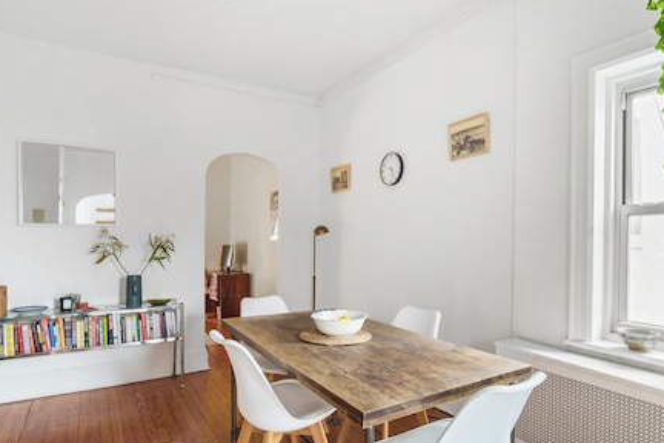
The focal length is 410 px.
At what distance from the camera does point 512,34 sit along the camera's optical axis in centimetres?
267

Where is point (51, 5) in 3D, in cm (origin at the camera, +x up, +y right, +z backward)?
(150, -195, -317)

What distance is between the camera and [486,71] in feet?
9.34

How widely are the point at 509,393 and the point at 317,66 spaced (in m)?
3.62

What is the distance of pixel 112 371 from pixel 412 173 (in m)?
3.16

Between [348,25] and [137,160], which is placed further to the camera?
[137,160]

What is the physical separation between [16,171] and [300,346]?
10.0 ft

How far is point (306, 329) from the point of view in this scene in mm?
2308

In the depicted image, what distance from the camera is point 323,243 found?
473 centimetres

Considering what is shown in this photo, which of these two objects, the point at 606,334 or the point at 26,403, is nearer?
the point at 606,334

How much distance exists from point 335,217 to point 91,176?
90.1 inches

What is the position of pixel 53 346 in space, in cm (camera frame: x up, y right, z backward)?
(-96, -210, -323)

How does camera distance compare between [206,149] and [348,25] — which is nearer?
[348,25]

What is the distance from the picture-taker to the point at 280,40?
3.59 metres

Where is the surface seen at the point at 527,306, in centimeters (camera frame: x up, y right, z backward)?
(-53, 120, -243)

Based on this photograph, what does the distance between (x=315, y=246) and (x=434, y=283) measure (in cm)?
191

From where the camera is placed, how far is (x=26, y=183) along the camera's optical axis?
3588mm

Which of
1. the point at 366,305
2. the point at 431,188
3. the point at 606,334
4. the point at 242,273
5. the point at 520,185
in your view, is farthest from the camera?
the point at 242,273

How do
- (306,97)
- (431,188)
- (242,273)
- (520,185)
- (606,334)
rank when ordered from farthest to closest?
(242,273), (306,97), (431,188), (520,185), (606,334)

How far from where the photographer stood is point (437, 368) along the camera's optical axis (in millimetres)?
1578

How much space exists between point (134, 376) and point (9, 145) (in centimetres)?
217

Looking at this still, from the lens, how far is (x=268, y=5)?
121 inches

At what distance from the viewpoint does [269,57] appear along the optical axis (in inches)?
155
